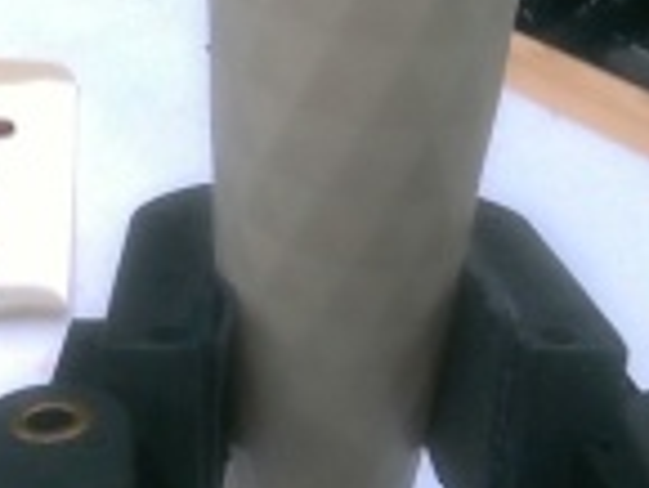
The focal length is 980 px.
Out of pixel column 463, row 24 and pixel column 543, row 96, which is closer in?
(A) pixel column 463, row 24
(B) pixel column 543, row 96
(A)
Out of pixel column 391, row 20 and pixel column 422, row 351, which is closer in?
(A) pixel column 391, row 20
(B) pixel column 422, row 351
(A)
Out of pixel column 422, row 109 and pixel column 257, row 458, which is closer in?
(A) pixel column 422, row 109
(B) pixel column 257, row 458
(A)
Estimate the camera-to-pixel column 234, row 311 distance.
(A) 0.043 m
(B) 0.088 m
(B)
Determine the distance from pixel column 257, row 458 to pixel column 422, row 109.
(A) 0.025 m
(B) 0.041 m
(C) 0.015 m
(B)
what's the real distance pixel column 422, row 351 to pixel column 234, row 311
0.017 m
